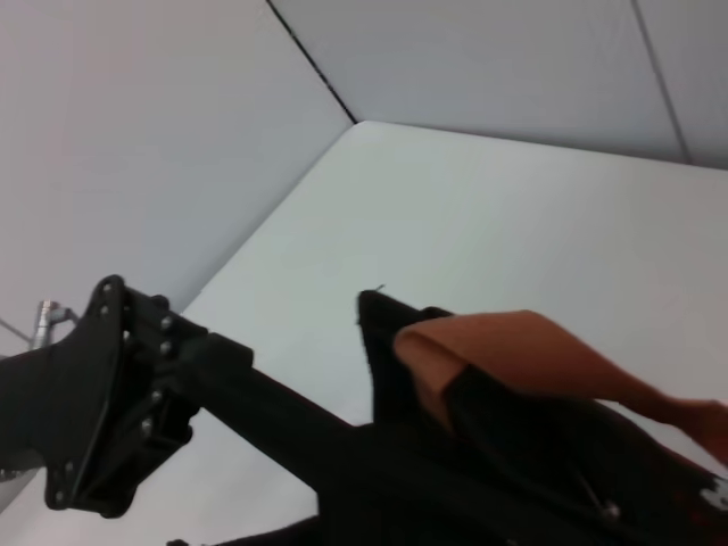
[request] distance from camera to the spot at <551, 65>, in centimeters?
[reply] Maybe 49.6 cm.
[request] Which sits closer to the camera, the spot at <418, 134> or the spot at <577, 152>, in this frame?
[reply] The spot at <577, 152> is nearer.
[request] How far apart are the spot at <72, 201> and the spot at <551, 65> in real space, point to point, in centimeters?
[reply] About 44.1 cm apart.
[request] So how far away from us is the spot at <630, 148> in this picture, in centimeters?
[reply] Approximately 51.8 cm.
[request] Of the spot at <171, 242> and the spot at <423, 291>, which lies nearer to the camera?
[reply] That would be the spot at <423, 291>.
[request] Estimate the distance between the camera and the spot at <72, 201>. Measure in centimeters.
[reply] Close to 64.5 cm.
